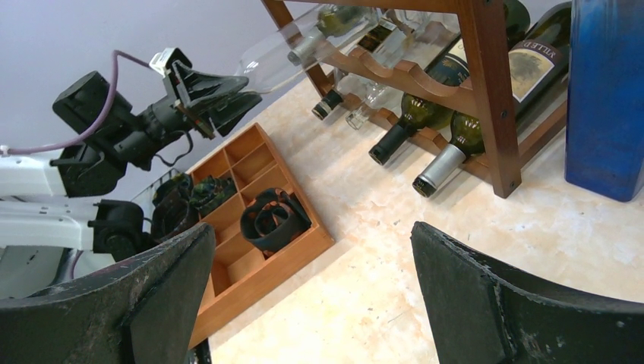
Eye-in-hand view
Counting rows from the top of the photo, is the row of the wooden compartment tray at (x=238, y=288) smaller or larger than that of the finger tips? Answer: The row number is larger for the wooden compartment tray at (x=238, y=288).
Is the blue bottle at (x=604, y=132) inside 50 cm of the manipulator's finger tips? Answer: yes
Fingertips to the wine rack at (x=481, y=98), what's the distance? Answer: approx 22.0 cm
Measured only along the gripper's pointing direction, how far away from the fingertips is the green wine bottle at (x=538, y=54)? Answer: Looks like 27.8 cm.
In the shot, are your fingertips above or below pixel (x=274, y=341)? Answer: The fingertips appear above pixel (x=274, y=341) in the shot.
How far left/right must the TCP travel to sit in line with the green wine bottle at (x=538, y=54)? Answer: Should be 25.6 cm to the right.
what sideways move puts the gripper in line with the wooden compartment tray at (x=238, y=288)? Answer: It comes to 10.7 cm to the left.
